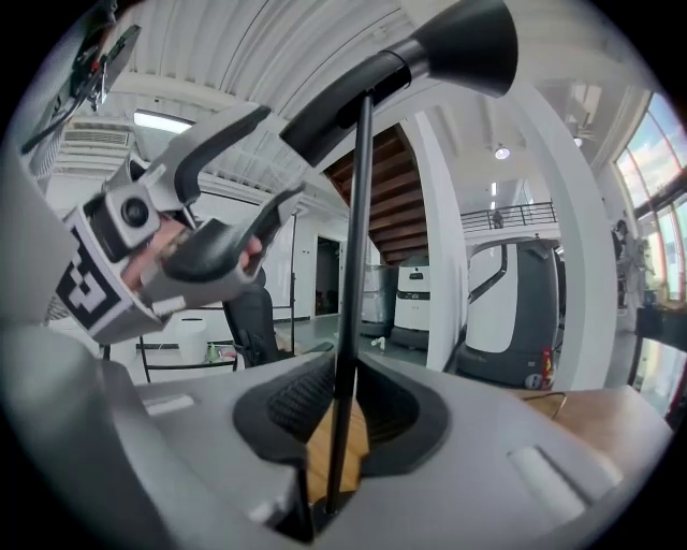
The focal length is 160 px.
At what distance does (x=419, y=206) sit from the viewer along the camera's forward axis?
2.158 m

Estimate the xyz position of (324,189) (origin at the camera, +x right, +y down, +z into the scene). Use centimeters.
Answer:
(-33.5, -142.4, 249.7)

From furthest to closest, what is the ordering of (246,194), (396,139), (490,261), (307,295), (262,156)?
(307,295) > (246,194) > (262,156) > (396,139) > (490,261)

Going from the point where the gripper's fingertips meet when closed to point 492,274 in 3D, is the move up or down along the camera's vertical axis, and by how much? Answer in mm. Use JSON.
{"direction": "up", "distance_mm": 58}

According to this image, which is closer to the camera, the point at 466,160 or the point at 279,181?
the point at 279,181

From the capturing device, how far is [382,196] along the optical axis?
2.221m

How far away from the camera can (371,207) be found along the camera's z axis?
8.239 feet

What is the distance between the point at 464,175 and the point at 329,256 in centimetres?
563.9

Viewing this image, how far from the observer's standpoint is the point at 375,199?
7.628 ft

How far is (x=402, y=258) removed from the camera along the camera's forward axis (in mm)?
3057

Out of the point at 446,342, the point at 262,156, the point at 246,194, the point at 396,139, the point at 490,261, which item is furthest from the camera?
the point at 246,194

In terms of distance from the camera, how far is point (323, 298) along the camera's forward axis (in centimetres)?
404.9

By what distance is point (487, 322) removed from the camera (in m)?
0.891

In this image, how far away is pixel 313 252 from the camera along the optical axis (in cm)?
376.9

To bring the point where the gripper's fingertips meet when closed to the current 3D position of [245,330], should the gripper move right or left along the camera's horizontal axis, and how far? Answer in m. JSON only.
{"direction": "left", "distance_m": 0.532}

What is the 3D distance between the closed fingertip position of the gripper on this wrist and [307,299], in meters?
3.603

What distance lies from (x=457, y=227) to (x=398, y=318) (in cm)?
167.5

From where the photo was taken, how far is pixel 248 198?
2.545 meters

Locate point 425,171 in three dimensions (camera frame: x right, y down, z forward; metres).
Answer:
(0.618, -0.794, 1.039)

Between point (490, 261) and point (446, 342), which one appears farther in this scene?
point (446, 342)

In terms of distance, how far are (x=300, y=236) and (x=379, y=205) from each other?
6.261ft

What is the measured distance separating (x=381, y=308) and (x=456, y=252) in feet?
3.925

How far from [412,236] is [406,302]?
1.396 metres

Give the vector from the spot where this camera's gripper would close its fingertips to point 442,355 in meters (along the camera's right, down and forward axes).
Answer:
(0.717, 0.527, 0.893)

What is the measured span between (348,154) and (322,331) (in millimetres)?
2750

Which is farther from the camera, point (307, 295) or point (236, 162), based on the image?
point (307, 295)

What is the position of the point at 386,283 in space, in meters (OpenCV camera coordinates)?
(0.610, 0.115, 2.295)
